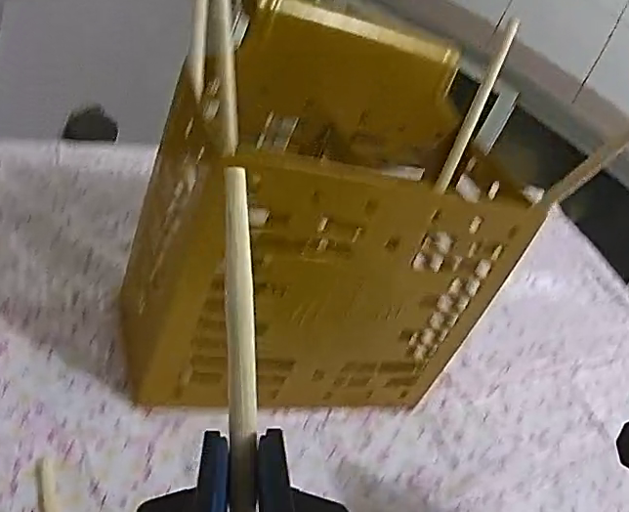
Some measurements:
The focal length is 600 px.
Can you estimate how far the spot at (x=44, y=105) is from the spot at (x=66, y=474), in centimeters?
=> My estimate is 100.4 cm.
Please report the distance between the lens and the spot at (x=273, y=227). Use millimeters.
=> Its depth is about 206 mm.
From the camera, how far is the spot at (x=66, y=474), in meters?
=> The depth is 0.207 m.
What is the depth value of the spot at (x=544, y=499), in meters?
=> I'd estimate 0.298 m.
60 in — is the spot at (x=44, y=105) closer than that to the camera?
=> Yes
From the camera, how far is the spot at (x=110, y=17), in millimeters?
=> Somewhere near 1041 mm.
